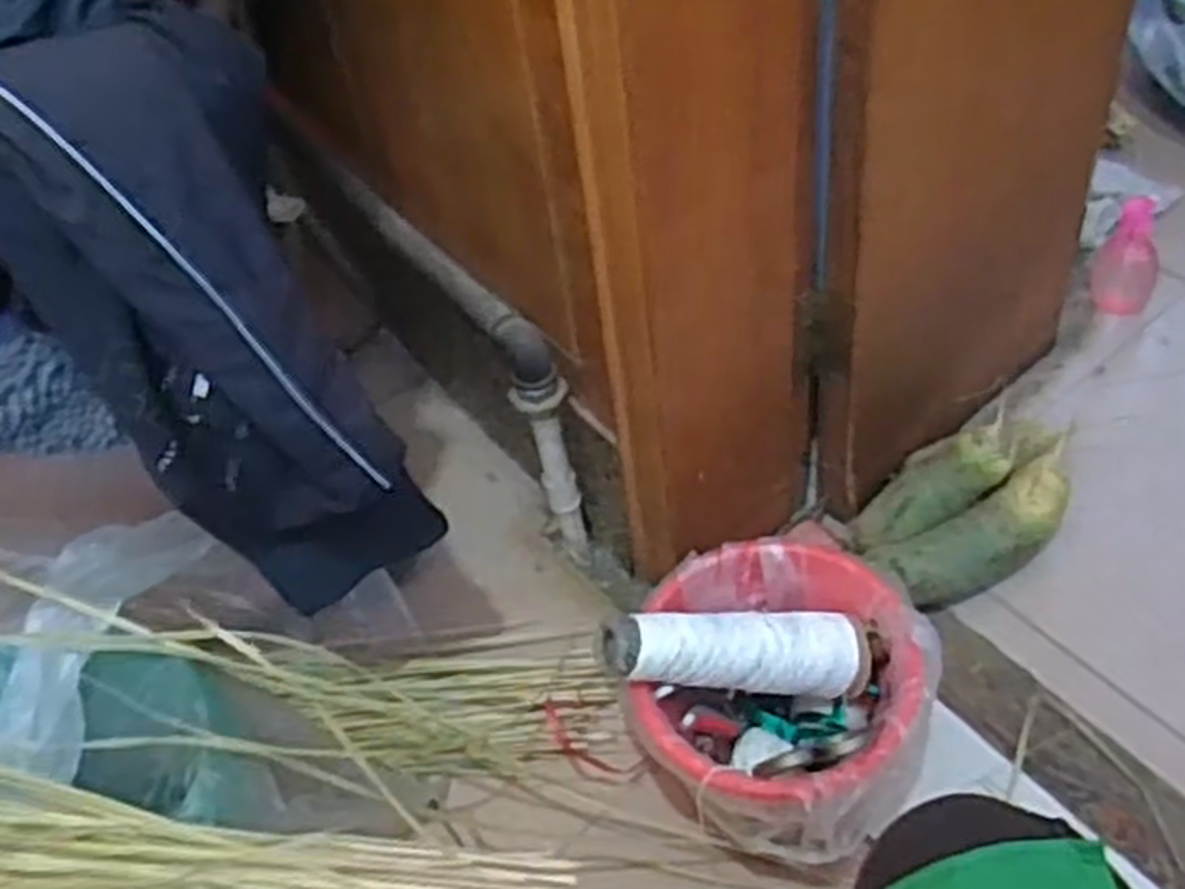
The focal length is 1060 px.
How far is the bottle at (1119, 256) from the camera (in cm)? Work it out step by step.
Edges: (1126, 200), (1126, 318)
Physical size ≈ 14.9 cm
Size in the image = 318 − 200 = 118 px
Distance = focal length × physical size / size in the image = 1060 × 14.9 / 118 = 133.8 cm
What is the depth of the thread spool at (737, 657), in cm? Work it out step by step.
Edges: (603, 655), (872, 655)
Physical size ≈ 20.8 cm
Size in the image = 872 − 603 = 269 px
Distance = focal length × physical size / size in the image = 1060 × 20.8 / 269 = 82.0 cm
